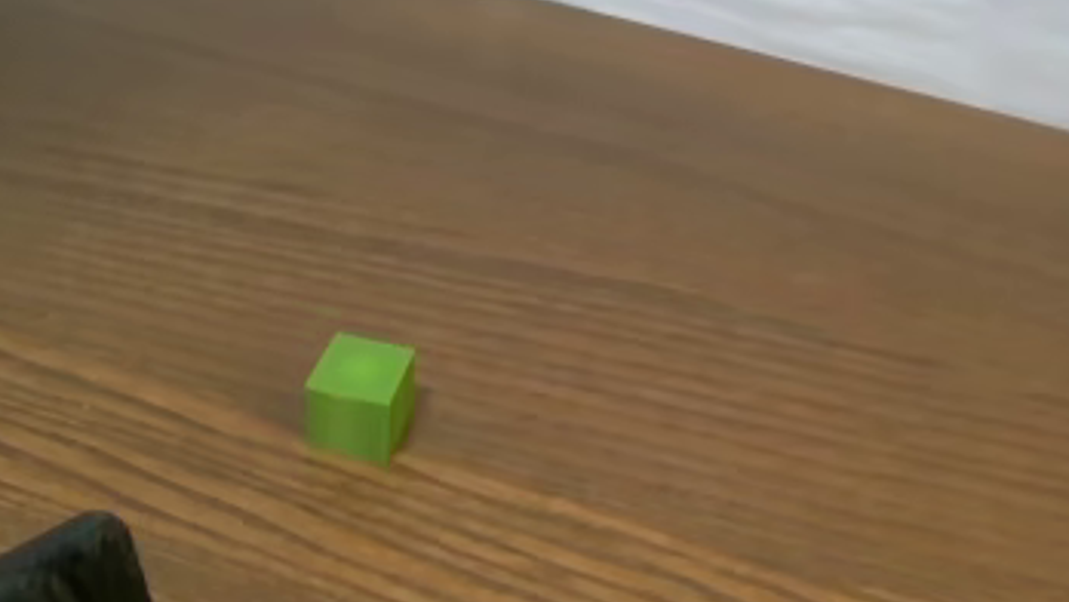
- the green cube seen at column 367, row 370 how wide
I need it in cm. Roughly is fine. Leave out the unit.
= 3
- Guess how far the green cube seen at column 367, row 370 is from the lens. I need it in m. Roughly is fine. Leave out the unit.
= 0.32
